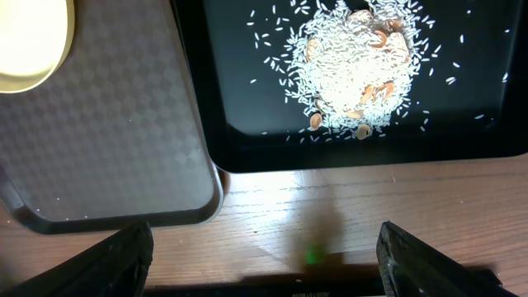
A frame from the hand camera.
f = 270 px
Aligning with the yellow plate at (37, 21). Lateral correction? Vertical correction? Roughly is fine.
left by 22 cm; up by 8 cm

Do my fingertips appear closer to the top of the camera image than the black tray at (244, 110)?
no

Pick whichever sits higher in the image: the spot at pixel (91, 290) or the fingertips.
the fingertips

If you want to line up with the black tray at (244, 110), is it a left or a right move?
left

